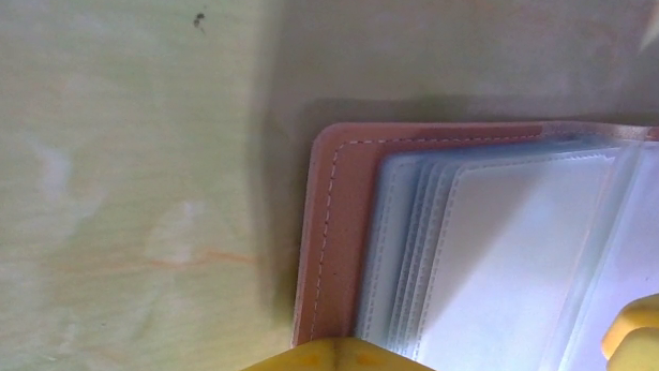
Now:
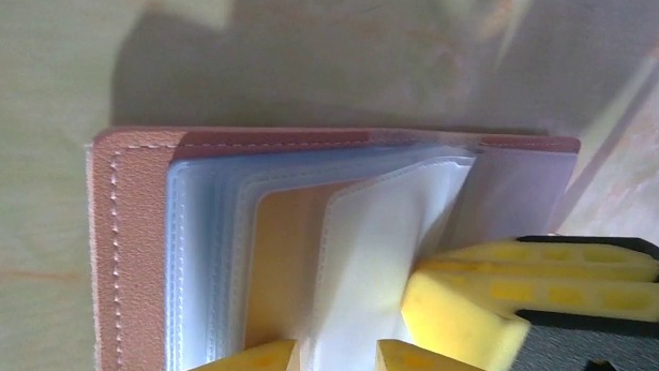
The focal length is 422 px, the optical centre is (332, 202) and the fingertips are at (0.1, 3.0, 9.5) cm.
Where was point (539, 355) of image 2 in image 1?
out of view
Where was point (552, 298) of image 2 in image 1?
out of view
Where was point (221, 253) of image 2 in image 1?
[415, 240]
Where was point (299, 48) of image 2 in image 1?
[479, 38]
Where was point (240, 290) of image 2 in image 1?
[425, 276]
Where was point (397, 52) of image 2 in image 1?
[562, 42]
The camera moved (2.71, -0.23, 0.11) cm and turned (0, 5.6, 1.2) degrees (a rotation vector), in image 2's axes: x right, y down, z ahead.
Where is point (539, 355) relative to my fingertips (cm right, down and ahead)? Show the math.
In image 1: out of view, so can't triangulate
Depth by eye: about 8.8 cm
Right of the camera = (x - centre x) * depth / focal length = (539 - 332) * 8.8 / 422 = 4.3 cm
Down from the camera = (y - centre y) * depth / focal length = (355 - 202) * 8.8 / 422 = 3.2 cm
From the fingertips = (right, down, depth) - fingertips = (4.3, 3.2, 8.8) - (0.1, 3.0, 9.5) = (4.2, 0.2, -0.7) cm
Would the fingertips close on that exact spot? maybe
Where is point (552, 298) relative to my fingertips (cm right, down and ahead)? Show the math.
In image 1: out of view, so can't triangulate
Depth by eye: about 9.8 cm
Right of the camera = (x - centre x) * depth / focal length = (552 - 332) * 9.8 / 422 = 5.1 cm
Down from the camera = (y - centre y) * depth / focal length = (298 - 202) * 9.8 / 422 = 2.2 cm
From the fingertips = (right, down, depth) - fingertips = (5.1, 2.2, 9.8) - (0.1, 3.0, 9.5) = (5.0, -0.8, 0.3) cm
Would the fingertips close on that exact spot? no
